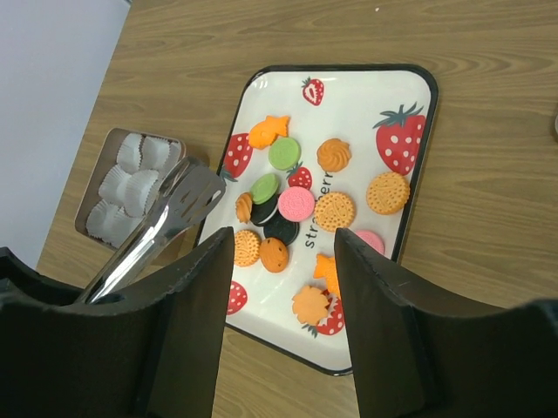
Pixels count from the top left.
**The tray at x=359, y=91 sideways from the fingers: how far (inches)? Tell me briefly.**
Looks like 4 inches right.

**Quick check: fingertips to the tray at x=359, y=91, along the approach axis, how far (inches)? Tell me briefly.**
Still 12 inches.

